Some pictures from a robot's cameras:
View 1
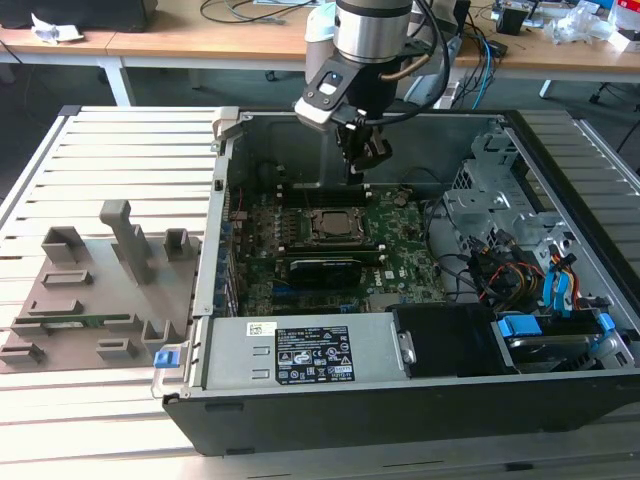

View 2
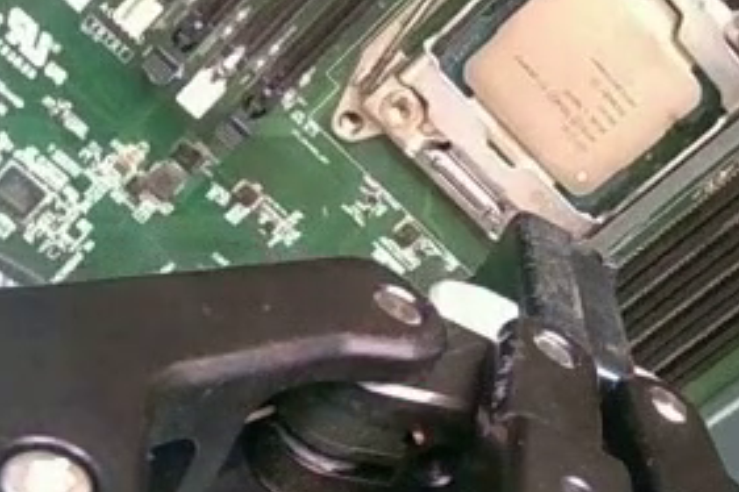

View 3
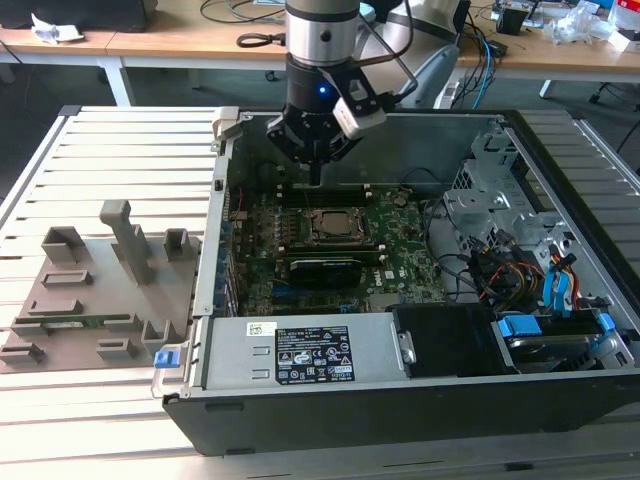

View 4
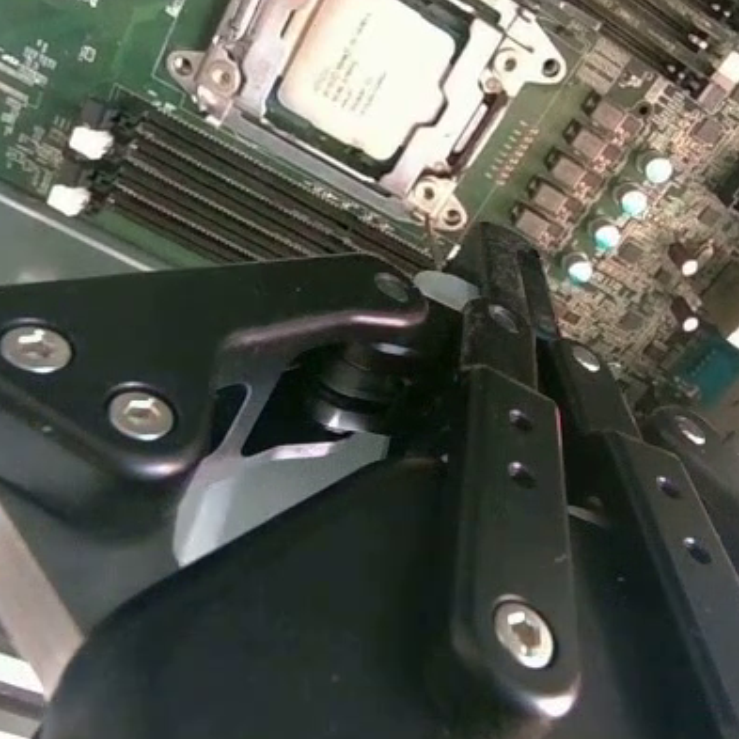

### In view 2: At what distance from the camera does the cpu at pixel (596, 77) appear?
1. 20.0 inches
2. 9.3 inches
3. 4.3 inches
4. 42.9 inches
2.

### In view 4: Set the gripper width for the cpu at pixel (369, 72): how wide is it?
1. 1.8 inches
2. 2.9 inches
1.

